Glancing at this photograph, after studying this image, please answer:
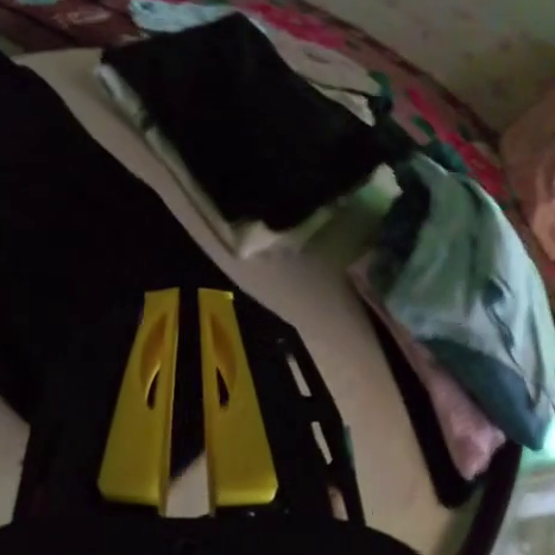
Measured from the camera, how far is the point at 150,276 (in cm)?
30.0

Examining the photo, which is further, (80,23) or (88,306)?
(80,23)

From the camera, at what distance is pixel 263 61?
1.408 ft

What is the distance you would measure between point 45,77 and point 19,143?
0.698ft

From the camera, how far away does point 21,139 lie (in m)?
0.301

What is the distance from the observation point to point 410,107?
1.229m

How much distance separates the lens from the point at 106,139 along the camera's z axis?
388mm

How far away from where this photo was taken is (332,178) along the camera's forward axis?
413 mm

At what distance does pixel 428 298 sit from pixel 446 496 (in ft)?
0.857

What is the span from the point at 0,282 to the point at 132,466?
27.8cm

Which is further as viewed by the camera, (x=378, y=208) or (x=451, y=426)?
(x=378, y=208)

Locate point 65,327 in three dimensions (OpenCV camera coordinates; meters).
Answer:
(-0.176, 0.042, 0.241)

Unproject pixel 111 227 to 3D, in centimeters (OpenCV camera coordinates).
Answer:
(-16.5, -5.3, 30.8)

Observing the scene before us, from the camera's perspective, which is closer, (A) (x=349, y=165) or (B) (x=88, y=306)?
(B) (x=88, y=306)

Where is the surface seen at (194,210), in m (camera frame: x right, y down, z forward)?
(-0.098, -0.081, 0.392)

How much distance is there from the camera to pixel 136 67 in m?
0.370

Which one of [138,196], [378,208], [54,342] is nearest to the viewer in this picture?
[54,342]

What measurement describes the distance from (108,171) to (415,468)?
50.4 centimetres

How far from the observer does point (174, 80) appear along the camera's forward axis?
375 millimetres

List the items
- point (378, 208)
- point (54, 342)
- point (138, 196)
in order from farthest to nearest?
point (378, 208) → point (138, 196) → point (54, 342)

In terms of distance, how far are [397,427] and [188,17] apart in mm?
1081

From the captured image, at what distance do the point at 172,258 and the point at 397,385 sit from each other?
30.5 cm

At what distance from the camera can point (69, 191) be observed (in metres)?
0.305
